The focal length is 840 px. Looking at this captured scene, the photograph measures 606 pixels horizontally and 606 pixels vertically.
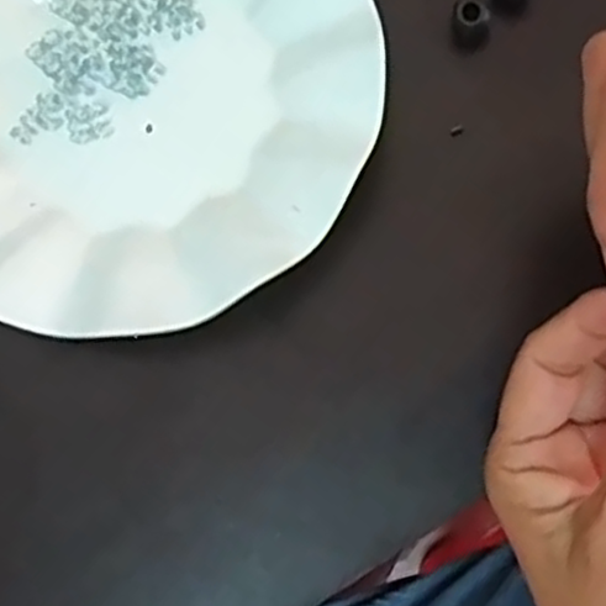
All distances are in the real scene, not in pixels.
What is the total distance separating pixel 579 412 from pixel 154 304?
0.15 meters

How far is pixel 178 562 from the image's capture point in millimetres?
304

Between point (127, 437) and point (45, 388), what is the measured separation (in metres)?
0.04

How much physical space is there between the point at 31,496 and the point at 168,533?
2.02 inches

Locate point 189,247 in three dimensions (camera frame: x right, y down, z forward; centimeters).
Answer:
(-3.9, -2.0, 30.7)

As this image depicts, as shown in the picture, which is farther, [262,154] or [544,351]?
[262,154]

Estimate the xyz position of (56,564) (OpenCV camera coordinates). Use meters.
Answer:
(-0.083, 0.089, 0.309)

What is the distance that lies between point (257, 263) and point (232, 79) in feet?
0.26

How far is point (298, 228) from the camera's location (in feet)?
0.97

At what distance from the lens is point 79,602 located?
0.30 meters

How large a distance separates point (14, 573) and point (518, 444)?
18.0cm

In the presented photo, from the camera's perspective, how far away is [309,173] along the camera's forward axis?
11.86 inches

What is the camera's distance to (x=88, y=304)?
0.991ft

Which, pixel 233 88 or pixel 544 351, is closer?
pixel 544 351

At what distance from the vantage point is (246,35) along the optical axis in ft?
1.06

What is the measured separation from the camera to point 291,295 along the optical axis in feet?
1.07

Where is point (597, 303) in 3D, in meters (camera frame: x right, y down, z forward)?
(0.080, 0.000, 0.221)

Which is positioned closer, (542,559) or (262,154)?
(542,559)

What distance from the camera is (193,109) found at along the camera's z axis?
324 mm

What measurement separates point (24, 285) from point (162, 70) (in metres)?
0.10

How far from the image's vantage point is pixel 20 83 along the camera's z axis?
329 millimetres
